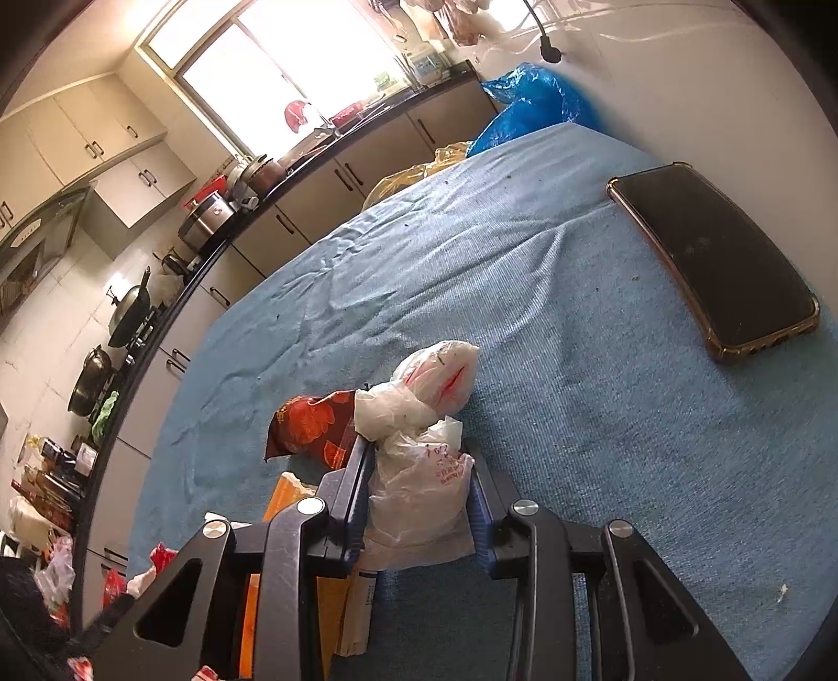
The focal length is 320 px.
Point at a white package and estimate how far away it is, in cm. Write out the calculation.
Location: (440, 374)
Endpoints: (418, 351), (471, 391)
Size in the image = sqrt((471 - 418)^2 + (391 - 351)^2) = 66 px
True size: about 2.7 cm
Depth = focal length * true size / size in the image = 320 * 2.7 / 66 = 13.1 cm
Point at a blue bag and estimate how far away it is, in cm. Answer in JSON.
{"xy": [528, 98], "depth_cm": 44.7}
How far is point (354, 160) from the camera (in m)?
1.175
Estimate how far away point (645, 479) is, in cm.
8.7
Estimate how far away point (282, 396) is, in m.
0.241
